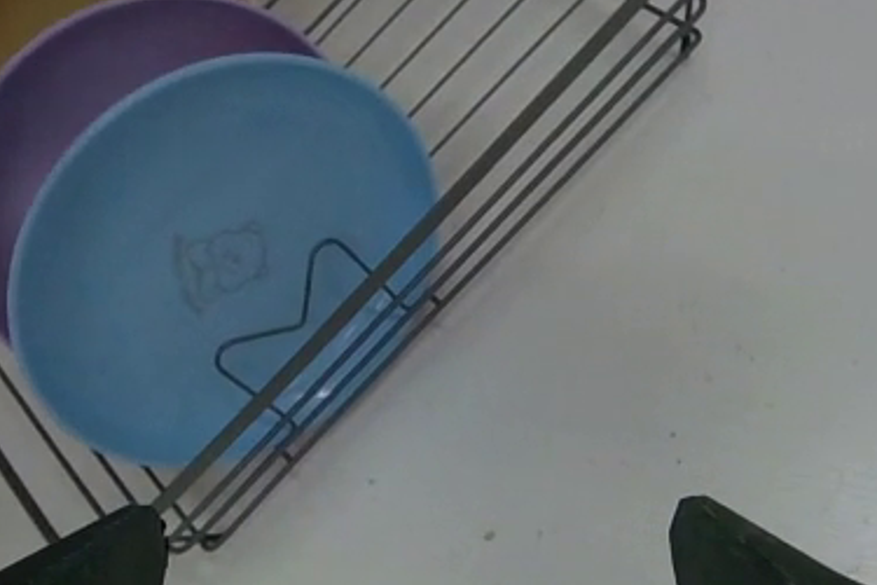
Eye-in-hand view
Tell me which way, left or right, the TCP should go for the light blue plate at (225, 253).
Left, no doubt.
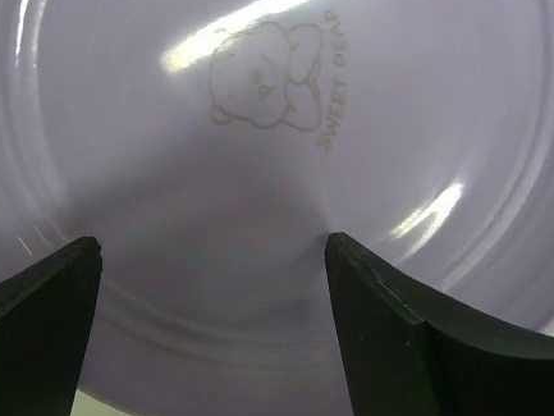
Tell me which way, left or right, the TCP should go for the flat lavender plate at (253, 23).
Right, no doubt.
